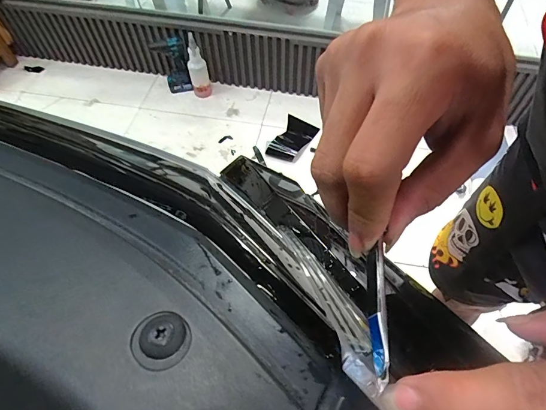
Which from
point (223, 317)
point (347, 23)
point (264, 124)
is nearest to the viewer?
point (223, 317)

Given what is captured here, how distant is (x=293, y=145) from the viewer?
1.621 m

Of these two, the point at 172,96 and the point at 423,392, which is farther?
the point at 172,96

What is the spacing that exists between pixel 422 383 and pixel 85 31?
217.9cm

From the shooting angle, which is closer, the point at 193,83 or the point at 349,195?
the point at 349,195

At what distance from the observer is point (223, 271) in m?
0.164

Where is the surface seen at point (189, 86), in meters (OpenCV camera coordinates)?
(-0.405, -0.577, 1.777)

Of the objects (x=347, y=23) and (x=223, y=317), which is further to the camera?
(x=347, y=23)

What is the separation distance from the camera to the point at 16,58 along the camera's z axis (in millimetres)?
1925

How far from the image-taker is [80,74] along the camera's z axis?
1846 millimetres

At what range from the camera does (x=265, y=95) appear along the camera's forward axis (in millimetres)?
1751

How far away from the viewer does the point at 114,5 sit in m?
1.658

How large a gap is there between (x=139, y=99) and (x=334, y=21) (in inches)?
43.95

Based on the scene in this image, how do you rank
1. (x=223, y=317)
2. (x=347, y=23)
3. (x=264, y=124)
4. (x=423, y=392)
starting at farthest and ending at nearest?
(x=347, y=23), (x=264, y=124), (x=223, y=317), (x=423, y=392)

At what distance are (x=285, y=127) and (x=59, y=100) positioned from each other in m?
1.089

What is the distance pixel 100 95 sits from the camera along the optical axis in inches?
69.78

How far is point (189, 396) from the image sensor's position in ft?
0.401

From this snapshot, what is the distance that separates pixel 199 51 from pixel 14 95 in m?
0.967

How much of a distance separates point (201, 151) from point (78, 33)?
939 mm

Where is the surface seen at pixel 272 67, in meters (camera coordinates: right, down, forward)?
(0.001, -0.645, 1.686)

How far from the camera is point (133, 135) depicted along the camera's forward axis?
5.470 ft

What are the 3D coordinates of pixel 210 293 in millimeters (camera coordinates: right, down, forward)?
(-27, 39, 155)

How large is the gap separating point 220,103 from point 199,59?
223 millimetres
